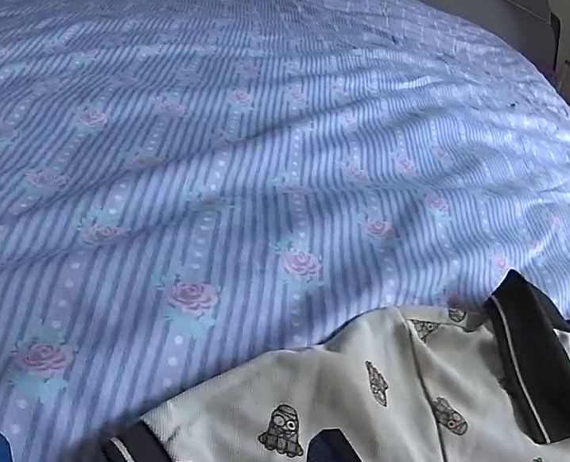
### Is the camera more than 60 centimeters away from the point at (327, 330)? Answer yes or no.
No.

